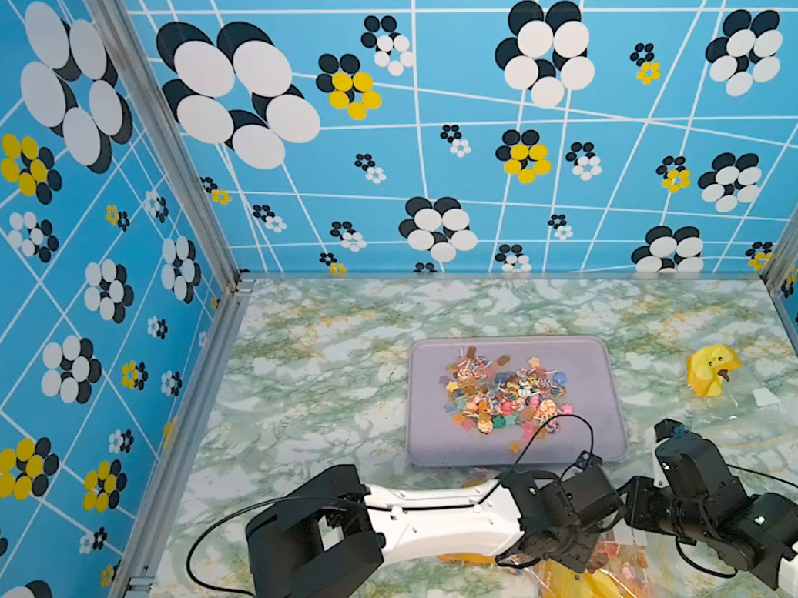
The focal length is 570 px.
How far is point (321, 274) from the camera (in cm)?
126.3
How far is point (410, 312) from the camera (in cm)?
117.3
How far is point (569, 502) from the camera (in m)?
0.643
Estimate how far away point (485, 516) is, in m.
0.560
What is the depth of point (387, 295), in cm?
120.1
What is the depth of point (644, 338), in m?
1.123
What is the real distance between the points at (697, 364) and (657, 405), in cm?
10.4
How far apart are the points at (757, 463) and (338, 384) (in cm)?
74.6
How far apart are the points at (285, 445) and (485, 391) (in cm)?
36.1
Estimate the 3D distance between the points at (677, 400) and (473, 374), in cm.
37.6
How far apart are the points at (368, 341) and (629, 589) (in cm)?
63.3
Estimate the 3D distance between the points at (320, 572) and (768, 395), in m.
0.808
